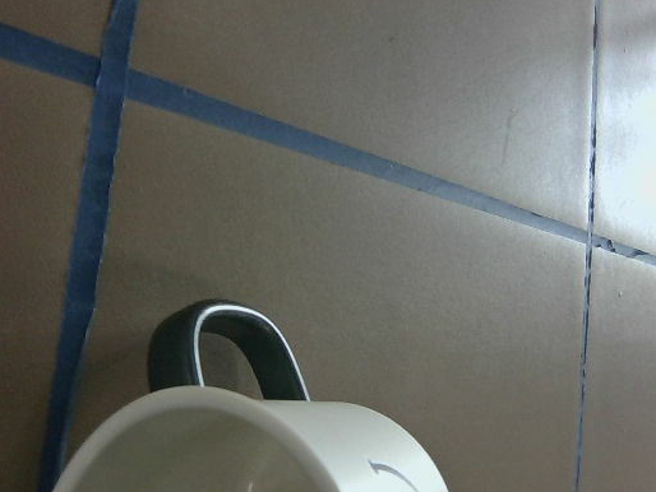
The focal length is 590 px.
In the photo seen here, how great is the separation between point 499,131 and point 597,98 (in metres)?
0.173

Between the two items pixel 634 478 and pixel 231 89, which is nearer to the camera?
pixel 231 89

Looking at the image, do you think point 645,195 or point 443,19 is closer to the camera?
point 443,19

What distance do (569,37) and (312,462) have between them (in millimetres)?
422

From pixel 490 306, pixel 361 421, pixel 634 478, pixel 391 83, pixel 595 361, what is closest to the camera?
pixel 361 421

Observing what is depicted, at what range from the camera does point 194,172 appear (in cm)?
21.2

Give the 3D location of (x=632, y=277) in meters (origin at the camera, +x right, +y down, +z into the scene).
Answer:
(0.284, 0.029, 0.545)

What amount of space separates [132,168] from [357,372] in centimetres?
13.9

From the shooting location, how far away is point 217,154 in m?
0.219

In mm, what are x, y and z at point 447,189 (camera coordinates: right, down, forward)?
(66, -32, 326)

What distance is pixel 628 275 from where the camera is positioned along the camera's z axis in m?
0.536

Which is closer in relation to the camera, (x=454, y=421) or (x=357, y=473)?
(x=357, y=473)

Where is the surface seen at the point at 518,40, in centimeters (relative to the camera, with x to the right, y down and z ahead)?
(12.6, -13.6, 38.4)

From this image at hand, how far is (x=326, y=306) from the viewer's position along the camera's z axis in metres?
0.259

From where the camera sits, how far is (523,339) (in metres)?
0.390

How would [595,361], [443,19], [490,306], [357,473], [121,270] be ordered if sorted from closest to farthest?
1. [357,473]
2. [121,270]
3. [443,19]
4. [490,306]
5. [595,361]

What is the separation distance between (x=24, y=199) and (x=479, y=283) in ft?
0.830

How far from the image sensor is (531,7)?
1.306 ft

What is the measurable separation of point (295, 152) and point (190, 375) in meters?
0.110

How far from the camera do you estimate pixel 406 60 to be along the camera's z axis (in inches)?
11.76

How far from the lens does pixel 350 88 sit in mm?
269

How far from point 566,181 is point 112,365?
1.175ft

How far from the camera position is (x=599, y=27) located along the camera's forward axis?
0.485 m
